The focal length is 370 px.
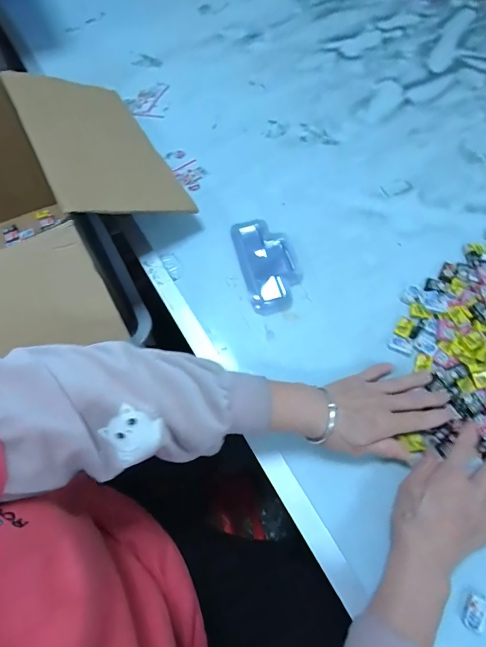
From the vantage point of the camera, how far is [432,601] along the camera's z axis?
306 mm

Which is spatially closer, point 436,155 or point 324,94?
point 436,155

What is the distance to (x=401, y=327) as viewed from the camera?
45.7 centimetres

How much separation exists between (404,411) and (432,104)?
1.844 ft

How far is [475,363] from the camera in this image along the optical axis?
1.409 feet

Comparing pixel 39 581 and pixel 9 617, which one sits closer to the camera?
pixel 9 617

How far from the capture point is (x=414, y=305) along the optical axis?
468 millimetres

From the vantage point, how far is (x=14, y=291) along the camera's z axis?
391 mm

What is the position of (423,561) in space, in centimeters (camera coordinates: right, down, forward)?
(15.3, 20.2, 31.4)

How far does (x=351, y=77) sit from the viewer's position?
687 mm

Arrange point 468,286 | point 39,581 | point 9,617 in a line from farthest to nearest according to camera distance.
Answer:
point 468,286 → point 39,581 → point 9,617

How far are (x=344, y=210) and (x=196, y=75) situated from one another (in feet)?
1.28

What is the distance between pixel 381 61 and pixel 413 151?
25.4 centimetres

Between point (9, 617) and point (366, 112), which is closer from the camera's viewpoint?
point (9, 617)

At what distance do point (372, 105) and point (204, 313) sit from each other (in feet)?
1.61

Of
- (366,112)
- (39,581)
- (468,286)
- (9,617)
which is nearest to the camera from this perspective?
(9,617)

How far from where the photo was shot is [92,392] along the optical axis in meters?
0.27

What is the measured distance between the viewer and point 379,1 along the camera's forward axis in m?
0.80

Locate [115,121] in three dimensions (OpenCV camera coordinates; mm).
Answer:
(-176, -279, 511)

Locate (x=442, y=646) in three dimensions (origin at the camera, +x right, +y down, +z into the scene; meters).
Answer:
(0.188, 0.304, 0.348)

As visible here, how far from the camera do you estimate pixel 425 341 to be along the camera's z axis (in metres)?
0.45

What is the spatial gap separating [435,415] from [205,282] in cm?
31.7

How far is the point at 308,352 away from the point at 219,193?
28.5cm
